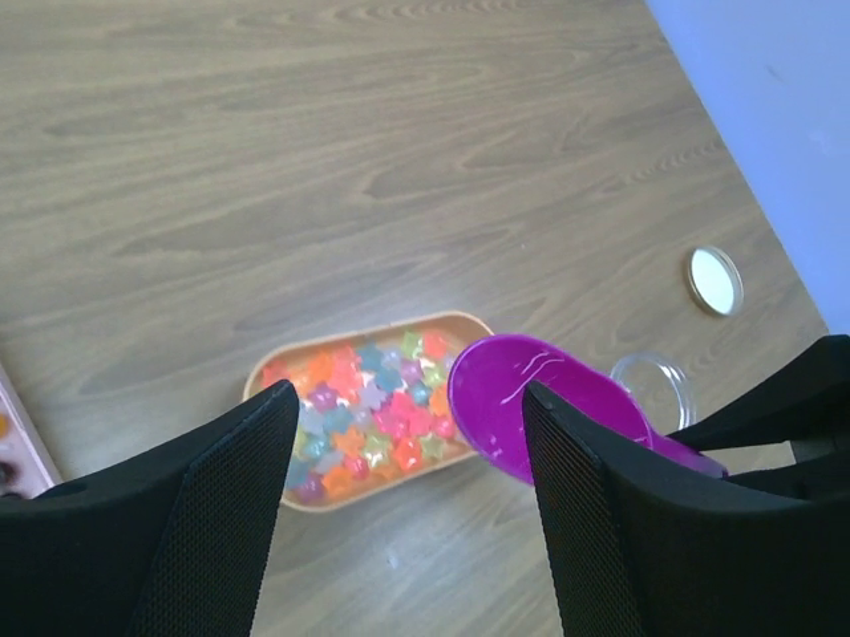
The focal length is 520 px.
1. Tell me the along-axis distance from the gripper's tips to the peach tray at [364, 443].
8.4 cm.
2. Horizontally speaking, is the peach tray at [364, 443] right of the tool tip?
No.
